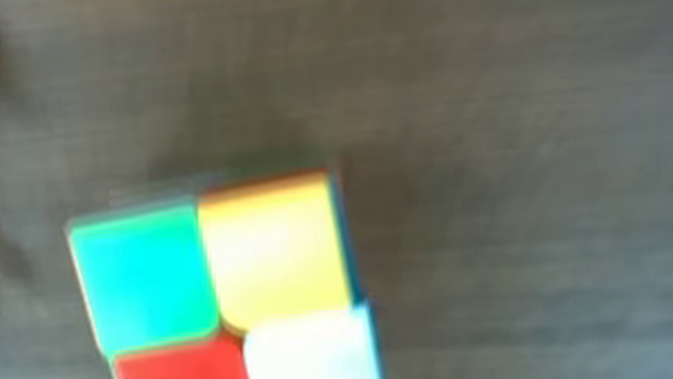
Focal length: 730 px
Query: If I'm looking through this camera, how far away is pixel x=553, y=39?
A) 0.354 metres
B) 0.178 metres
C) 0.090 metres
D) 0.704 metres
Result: B) 0.178 metres
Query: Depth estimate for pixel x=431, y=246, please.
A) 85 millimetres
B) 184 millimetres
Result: B) 184 millimetres
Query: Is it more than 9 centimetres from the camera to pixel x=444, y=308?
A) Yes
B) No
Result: A) Yes
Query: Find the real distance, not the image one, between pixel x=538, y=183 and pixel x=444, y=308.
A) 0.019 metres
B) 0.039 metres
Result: B) 0.039 metres
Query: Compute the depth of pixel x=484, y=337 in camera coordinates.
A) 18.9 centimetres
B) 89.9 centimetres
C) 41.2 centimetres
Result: A) 18.9 centimetres
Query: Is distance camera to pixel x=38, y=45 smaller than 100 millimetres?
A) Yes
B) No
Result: B) No
